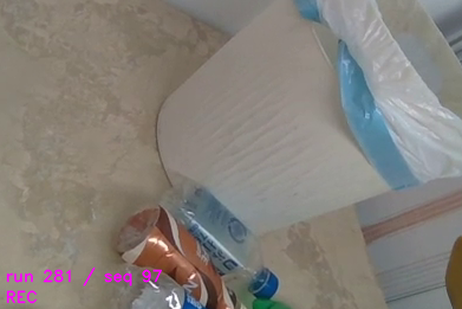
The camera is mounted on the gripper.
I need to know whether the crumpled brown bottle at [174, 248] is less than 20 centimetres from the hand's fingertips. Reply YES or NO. NO
